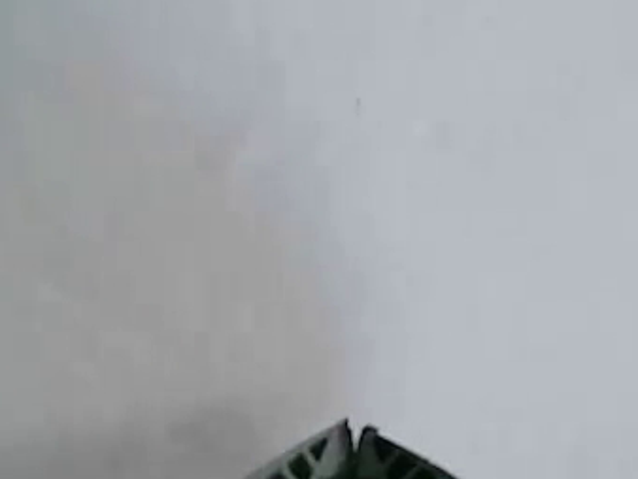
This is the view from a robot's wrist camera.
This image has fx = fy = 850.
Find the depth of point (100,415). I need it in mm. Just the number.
126
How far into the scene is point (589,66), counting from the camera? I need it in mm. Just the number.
148
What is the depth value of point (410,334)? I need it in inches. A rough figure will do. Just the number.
5
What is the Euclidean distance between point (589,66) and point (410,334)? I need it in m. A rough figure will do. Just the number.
0.06
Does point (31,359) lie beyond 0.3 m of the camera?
No
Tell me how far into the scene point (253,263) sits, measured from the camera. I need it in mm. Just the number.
133
